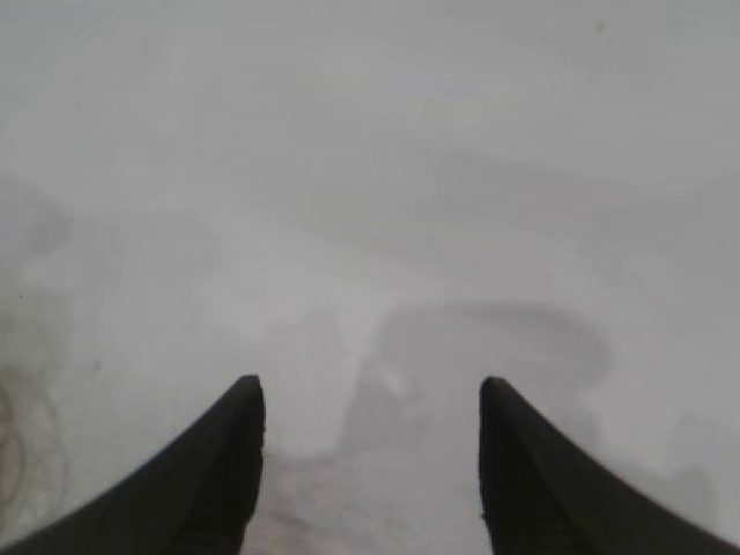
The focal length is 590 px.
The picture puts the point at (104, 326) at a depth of twenty-nine centimetres.
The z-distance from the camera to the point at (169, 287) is twenty-nine centimetres.
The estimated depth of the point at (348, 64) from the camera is thirty centimetres.
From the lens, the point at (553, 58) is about twenty-seven centimetres away.
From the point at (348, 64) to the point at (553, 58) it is ten centimetres.
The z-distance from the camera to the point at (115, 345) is twenty-nine centimetres.
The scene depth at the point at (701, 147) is twenty-five centimetres.
